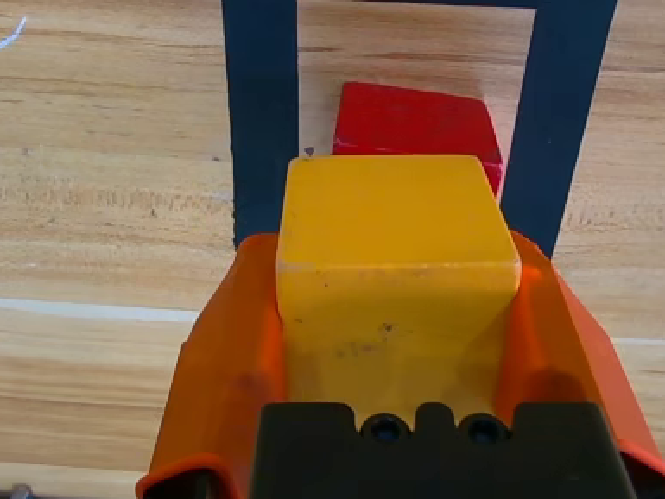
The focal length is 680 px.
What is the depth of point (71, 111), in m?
0.197
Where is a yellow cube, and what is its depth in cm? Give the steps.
Position in the image: (398, 259)
Edges: (277, 289), (517, 289)
Span in the image = 517 − 277 = 240 px
Actual span ≈ 4.2 cm
Depth = focal length × actual span / span in the image = 680 × 4.2 / 240 = 11.9 cm
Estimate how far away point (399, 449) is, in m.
0.079
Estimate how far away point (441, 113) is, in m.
0.179
